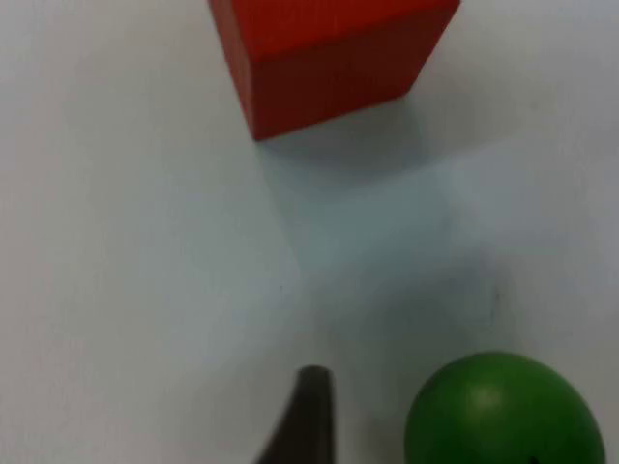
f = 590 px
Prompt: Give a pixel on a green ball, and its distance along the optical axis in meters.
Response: [503, 411], 0.114m

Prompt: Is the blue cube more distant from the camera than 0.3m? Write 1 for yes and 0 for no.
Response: not visible

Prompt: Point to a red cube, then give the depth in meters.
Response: [324, 53], 0.122m

